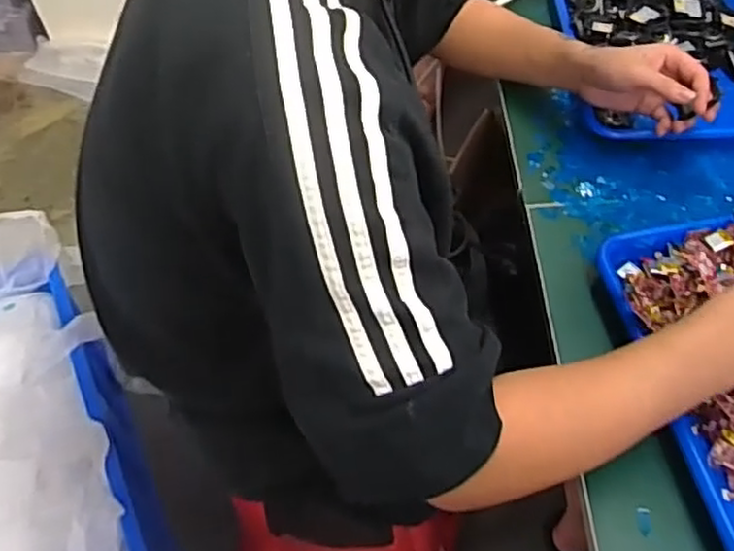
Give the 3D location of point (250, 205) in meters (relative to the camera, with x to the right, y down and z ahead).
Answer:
(-0.063, -0.041, 0.410)

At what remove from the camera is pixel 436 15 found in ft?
2.387

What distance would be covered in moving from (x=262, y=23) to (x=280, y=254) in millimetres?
129

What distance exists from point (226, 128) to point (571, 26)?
511 mm

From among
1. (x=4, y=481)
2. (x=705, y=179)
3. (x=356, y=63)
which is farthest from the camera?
(x=4, y=481)

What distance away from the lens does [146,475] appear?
1.225 meters

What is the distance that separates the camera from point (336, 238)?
40.3 cm

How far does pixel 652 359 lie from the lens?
42.9 cm

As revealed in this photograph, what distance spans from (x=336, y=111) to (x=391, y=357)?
148mm

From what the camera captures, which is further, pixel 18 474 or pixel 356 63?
pixel 18 474

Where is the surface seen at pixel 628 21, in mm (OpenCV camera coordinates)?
(297, -289, 735)

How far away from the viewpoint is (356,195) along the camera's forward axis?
1.297ft

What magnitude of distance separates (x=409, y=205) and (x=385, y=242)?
0.028 meters

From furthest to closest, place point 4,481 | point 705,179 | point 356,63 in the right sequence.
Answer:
point 4,481, point 705,179, point 356,63

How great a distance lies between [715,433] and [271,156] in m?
0.364

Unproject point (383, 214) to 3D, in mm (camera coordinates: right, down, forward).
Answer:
(10, -36, 403)

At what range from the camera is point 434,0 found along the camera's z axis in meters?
0.719

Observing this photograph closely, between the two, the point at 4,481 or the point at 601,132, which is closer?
the point at 601,132

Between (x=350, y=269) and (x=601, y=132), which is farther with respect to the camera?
(x=601, y=132)

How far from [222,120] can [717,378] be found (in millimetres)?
342

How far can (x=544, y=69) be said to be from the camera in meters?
0.672

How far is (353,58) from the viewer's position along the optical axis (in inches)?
15.50

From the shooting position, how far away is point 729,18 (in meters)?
0.733
